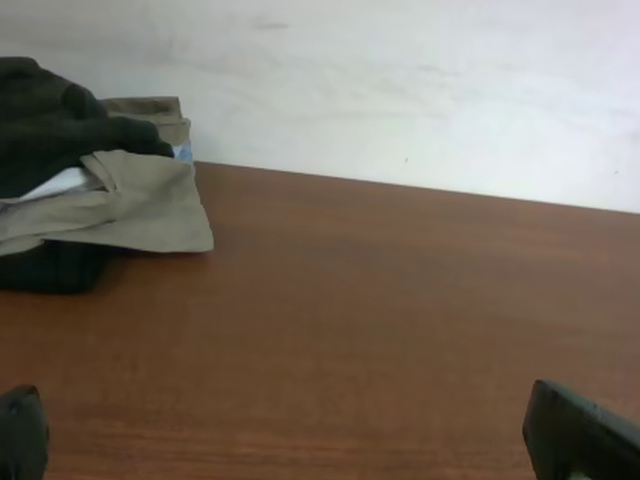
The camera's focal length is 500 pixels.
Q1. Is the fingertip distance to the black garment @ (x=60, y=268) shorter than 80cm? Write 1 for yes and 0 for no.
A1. 1

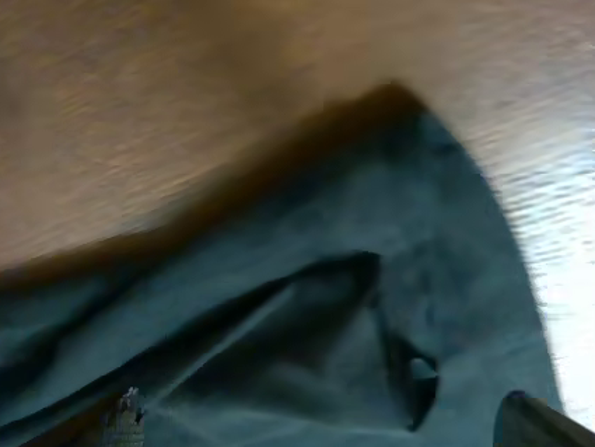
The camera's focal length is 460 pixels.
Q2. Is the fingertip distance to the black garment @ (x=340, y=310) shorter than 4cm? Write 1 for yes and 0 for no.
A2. 0

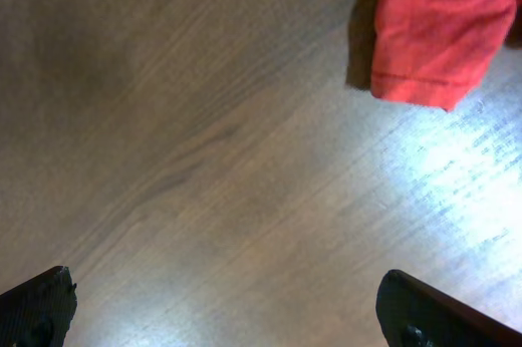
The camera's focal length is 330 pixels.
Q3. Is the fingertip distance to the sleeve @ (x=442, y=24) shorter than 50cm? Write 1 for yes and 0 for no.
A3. 1

